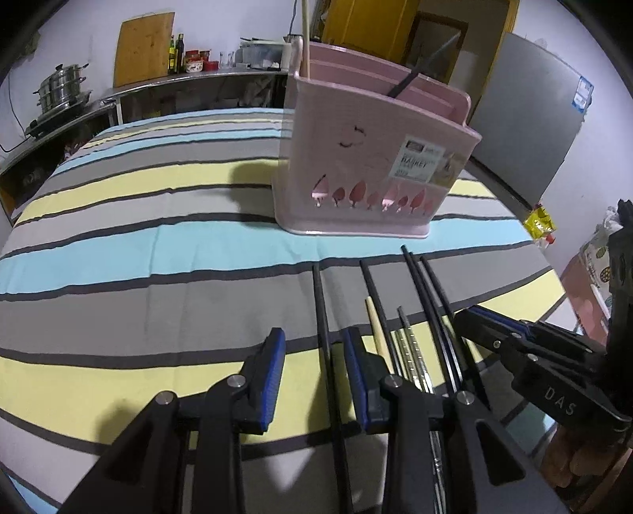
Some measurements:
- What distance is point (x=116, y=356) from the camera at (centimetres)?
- 9.6 cm
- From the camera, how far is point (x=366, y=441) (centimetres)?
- 9.9 cm
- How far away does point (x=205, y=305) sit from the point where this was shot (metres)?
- 0.129 m
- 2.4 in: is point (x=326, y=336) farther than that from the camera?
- Yes
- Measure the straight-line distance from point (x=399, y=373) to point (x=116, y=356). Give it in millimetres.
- 161 mm
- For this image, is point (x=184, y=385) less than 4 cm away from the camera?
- No
